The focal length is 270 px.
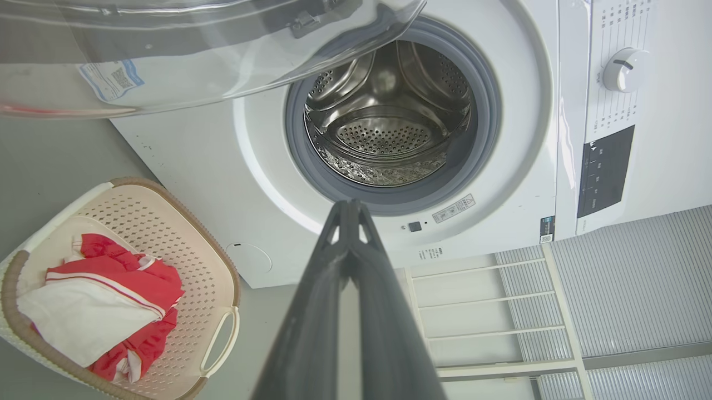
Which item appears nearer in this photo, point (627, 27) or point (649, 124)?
point (627, 27)

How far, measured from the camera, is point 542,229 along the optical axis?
0.50 meters

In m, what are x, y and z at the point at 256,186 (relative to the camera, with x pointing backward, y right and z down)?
(-0.515, -0.186, -0.011)

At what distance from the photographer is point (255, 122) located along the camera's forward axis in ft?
1.52

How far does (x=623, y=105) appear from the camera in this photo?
0.39m

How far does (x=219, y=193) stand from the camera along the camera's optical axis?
1.761 ft

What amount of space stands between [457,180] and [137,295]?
0.56 meters

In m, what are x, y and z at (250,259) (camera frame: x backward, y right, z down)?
(-0.636, -0.246, 0.158)

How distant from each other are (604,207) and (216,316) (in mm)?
738

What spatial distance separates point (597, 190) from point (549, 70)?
0.25m

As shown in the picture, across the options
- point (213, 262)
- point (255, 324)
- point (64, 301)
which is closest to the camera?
point (64, 301)

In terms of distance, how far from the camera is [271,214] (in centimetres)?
54.8

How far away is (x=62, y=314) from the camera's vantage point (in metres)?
0.32

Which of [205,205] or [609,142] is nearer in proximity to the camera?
[609,142]

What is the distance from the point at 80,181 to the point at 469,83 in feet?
2.10

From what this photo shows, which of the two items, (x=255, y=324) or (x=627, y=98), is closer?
(x=627, y=98)

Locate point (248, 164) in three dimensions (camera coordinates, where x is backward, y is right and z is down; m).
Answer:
(-0.488, -0.192, -0.049)

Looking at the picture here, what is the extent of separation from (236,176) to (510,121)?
475 millimetres

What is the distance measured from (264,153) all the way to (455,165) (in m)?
0.34

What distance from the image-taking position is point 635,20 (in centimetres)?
32.9

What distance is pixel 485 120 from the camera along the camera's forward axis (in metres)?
0.42

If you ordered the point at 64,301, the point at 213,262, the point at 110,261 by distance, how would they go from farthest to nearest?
the point at 213,262 > the point at 110,261 > the point at 64,301

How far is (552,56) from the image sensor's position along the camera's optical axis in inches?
13.81
